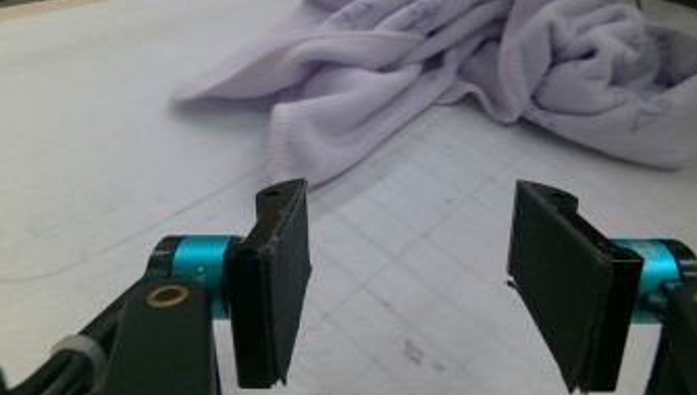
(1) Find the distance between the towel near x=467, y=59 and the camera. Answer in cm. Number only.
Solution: 29.0
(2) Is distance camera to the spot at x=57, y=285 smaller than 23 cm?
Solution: Yes
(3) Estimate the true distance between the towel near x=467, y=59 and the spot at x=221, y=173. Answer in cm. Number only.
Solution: 17.5
